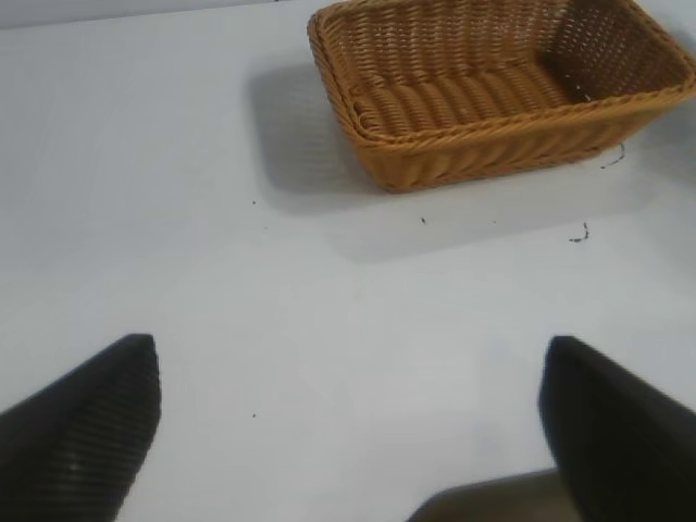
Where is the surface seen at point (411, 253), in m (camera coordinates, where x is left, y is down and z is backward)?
(-0.042, 0.005, -0.412)

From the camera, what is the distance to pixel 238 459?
1.065 ft

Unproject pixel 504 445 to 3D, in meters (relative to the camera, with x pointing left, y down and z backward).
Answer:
(-0.088, 0.117, -0.332)

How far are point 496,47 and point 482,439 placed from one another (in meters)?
0.356

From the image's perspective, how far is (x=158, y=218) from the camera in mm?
430

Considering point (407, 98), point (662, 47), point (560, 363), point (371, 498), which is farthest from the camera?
point (407, 98)

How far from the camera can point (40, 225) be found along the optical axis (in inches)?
16.73

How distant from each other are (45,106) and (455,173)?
0.366m

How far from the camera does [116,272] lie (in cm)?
40.1

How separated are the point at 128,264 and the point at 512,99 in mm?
348

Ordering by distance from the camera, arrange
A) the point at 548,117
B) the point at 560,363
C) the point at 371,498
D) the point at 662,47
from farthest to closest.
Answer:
1. the point at 662,47
2. the point at 548,117
3. the point at 371,498
4. the point at 560,363

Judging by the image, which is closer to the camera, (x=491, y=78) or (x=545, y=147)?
(x=545, y=147)

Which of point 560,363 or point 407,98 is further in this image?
point 407,98

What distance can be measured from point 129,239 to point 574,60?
1.344 ft

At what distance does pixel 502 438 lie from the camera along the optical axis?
334mm

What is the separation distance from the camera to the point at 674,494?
0.258 ft

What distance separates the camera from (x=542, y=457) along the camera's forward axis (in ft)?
1.094

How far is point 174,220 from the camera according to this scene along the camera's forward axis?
428mm

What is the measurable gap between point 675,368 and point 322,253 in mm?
246

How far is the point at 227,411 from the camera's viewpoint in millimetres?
341

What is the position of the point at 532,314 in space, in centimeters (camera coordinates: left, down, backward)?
(-12.1, 4.7, -38.4)

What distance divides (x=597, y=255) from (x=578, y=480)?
339 millimetres

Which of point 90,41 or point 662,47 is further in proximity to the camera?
point 90,41
